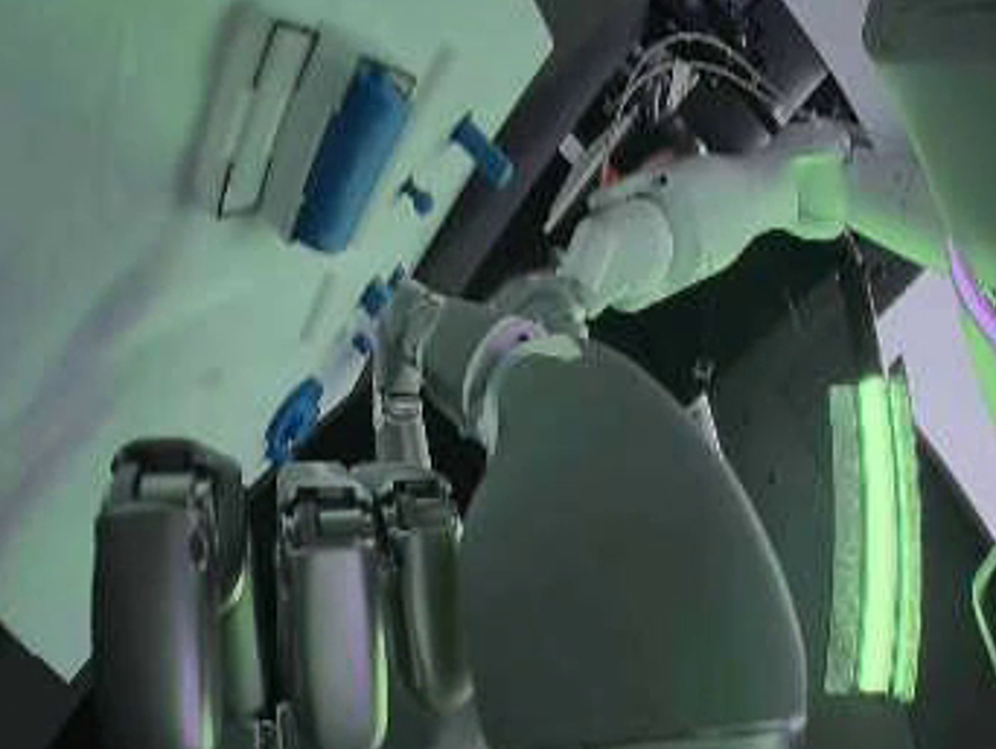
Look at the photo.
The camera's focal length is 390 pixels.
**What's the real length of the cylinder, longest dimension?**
Roughly 63 millimetres.

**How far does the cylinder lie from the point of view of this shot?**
Roughly 127 millimetres.

